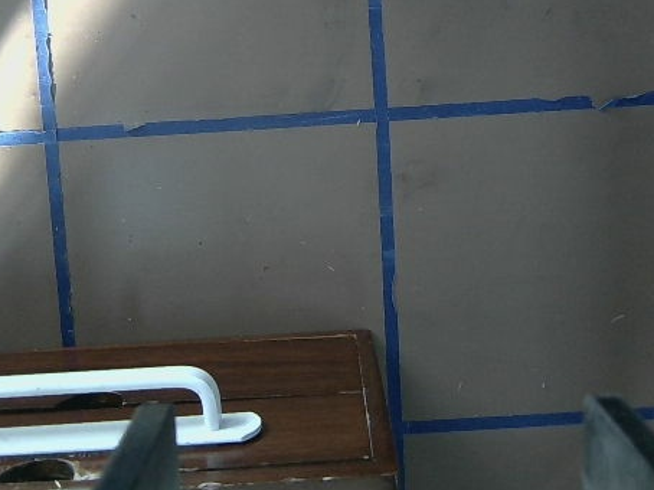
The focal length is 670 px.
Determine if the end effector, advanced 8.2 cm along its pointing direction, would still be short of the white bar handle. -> Yes
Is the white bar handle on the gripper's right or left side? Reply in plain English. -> The answer is left.
